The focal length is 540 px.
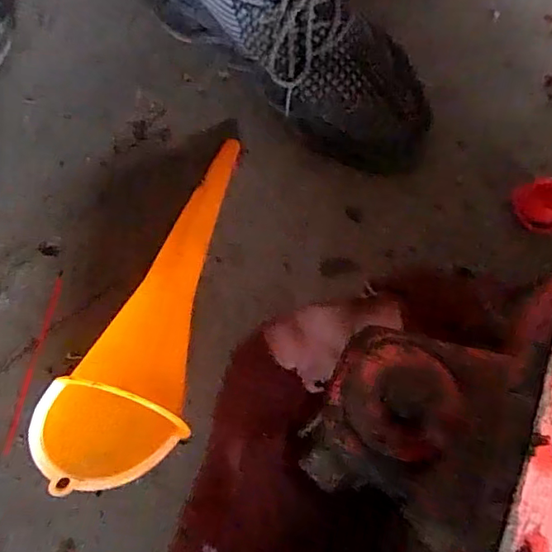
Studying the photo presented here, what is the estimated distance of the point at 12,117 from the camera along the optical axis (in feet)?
1.38

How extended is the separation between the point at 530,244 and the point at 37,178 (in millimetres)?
380

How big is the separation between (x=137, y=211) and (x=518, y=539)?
0.31 metres

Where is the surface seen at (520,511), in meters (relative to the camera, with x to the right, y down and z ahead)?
(0.079, 0.077, 0.184)

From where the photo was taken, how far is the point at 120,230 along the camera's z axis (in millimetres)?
386

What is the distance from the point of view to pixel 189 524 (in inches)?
12.34

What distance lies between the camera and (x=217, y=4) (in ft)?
1.35

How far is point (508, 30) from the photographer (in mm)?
519

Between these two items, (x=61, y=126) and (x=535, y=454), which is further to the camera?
(x=61, y=126)

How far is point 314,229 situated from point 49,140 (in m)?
0.22

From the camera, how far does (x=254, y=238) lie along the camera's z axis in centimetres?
40.0

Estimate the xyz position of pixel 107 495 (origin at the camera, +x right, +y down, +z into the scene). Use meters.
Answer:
(-0.102, 0.132, 0.313)

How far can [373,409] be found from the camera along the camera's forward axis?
25.8 centimetres

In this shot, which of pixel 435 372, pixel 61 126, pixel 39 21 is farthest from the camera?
pixel 39 21

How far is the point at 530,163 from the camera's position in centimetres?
45.9

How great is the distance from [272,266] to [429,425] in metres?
0.17

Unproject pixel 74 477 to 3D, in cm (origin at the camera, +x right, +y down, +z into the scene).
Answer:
(-11.8, 11.7, 30.1)

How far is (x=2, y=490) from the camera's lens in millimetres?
308

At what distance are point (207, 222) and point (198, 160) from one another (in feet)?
0.24

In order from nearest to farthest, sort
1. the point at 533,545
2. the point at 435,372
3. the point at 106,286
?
the point at 533,545 < the point at 435,372 < the point at 106,286

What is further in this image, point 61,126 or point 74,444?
point 61,126

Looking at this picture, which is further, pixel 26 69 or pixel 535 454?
pixel 26 69

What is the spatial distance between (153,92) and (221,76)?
2.33 inches
